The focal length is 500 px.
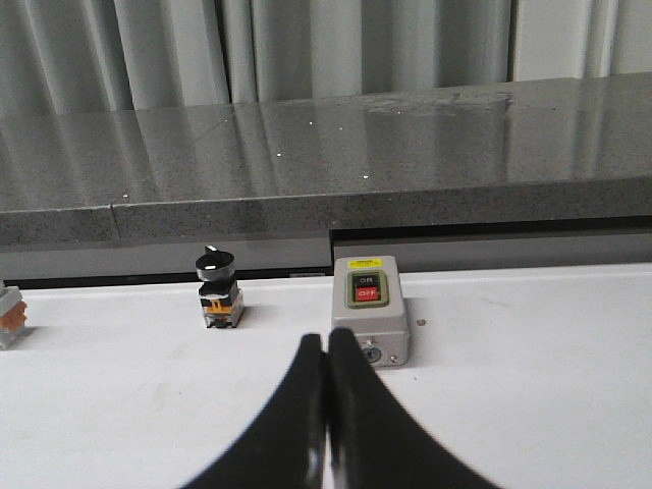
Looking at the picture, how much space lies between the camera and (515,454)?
0.313 m

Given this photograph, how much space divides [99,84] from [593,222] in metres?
1.014

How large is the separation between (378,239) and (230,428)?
247mm

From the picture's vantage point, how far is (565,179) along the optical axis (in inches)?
18.75

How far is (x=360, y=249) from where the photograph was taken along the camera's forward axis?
1.742ft

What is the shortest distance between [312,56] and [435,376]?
0.851 m

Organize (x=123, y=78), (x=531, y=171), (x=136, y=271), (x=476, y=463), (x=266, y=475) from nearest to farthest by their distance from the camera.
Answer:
(x=266, y=475), (x=476, y=463), (x=531, y=171), (x=136, y=271), (x=123, y=78)

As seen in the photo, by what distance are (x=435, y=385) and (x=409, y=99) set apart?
676mm

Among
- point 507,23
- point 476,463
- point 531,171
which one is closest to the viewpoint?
point 476,463

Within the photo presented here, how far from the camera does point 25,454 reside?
13.57 inches

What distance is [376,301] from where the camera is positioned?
0.392m

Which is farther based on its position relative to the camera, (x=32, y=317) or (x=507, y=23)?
(x=507, y=23)

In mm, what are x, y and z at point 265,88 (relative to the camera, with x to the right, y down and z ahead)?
(-120, -302, 1050)

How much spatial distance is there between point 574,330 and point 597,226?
136 mm

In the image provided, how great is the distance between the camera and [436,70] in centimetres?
102.8

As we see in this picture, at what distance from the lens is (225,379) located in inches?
15.79

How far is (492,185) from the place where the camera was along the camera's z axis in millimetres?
477

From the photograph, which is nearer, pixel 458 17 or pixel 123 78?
pixel 458 17

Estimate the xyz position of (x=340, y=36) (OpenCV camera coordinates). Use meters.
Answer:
(0.037, -0.400, 1.028)

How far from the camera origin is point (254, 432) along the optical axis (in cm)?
7.4

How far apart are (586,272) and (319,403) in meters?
0.497

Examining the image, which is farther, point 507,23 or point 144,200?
point 507,23

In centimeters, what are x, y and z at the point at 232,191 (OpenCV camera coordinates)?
(-9.4, -4.4, 52.7)
